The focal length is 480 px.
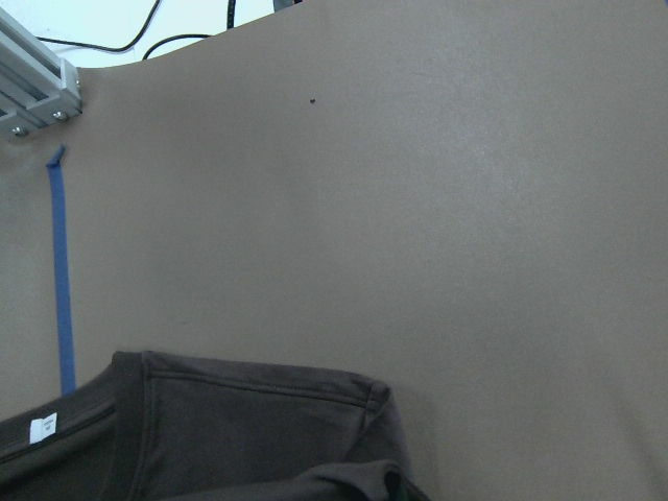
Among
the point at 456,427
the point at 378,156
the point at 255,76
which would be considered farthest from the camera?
the point at 255,76

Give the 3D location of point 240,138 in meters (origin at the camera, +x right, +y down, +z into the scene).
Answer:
(-0.061, -0.072, 0.313)

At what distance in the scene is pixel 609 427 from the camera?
22.4 cm

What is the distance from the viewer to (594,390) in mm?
229

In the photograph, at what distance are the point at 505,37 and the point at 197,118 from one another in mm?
202

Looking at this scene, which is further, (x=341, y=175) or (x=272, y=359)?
(x=341, y=175)

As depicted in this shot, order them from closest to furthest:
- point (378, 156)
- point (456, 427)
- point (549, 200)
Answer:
point (456, 427)
point (549, 200)
point (378, 156)

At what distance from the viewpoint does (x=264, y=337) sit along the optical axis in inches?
10.68

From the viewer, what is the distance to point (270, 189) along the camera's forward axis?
298mm

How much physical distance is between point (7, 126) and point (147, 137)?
100 mm

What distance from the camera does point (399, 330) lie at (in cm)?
25.7

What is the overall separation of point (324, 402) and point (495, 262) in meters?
0.117

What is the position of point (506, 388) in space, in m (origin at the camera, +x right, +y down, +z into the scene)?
(0.084, 0.069, 0.238)

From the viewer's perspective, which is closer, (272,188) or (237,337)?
(237,337)

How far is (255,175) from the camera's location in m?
0.303

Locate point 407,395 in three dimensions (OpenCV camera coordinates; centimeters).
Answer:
(3.7, 7.5, 24.7)

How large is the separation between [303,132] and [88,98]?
0.167 meters

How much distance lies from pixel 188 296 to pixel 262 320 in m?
0.050

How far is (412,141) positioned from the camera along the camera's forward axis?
11.27 inches

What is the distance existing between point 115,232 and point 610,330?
0.292 meters

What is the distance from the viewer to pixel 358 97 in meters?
0.303

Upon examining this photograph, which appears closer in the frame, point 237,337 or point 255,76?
point 237,337

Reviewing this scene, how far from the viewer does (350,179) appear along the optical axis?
0.946ft
